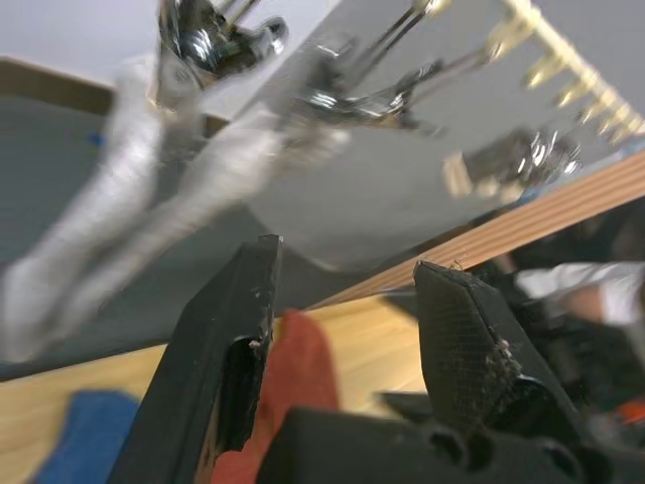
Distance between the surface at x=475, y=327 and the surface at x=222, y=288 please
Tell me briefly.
I'd say 5 centimetres.
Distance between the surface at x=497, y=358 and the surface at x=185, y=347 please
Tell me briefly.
I'd say 5 centimetres.
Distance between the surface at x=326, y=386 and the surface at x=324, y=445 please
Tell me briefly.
I'd say 30 centimetres.
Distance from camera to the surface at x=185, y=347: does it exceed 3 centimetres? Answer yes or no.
yes
